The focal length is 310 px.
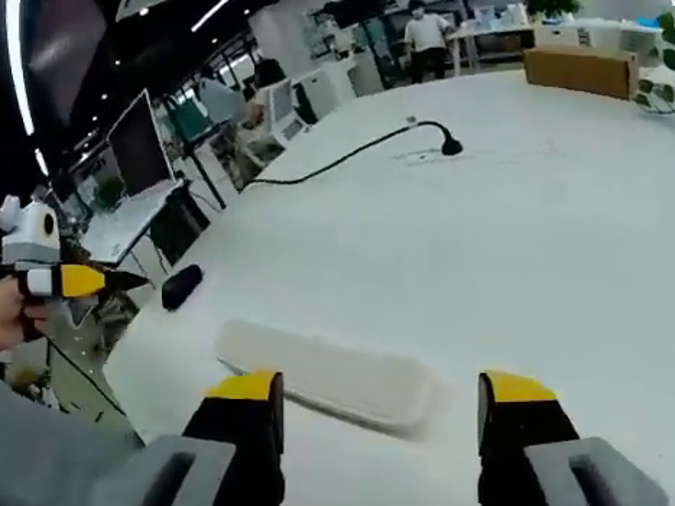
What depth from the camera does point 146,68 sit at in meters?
1.507

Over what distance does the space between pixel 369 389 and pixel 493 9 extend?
5.685m

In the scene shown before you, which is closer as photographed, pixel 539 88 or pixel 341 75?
pixel 539 88

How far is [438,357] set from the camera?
236 mm

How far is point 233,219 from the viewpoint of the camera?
0.655 m

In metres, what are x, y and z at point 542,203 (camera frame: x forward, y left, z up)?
(0.304, -0.245, 0.059)

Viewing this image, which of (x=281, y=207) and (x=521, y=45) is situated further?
(x=521, y=45)

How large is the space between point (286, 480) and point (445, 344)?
0.603 feet

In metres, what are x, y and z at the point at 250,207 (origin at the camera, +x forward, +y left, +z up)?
(0.659, 0.195, 0.099)

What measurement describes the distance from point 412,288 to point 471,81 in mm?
811

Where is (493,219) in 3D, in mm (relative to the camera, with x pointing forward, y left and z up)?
(325, -183, 39)

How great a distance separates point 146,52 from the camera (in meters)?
1.497

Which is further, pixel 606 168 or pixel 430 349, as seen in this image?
pixel 606 168

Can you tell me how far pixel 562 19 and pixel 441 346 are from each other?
3454mm

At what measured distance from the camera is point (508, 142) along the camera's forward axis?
17.00 inches

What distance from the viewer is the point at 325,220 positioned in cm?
47.9

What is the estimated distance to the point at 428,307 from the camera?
280 millimetres

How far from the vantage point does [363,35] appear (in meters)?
3.389

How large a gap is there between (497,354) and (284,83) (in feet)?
8.096

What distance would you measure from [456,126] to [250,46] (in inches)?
253.58

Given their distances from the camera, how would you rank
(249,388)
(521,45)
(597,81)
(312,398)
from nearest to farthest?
(249,388) < (312,398) < (597,81) < (521,45)

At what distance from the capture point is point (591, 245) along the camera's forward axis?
0.761 feet

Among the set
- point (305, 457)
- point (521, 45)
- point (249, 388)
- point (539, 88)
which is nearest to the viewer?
point (249, 388)
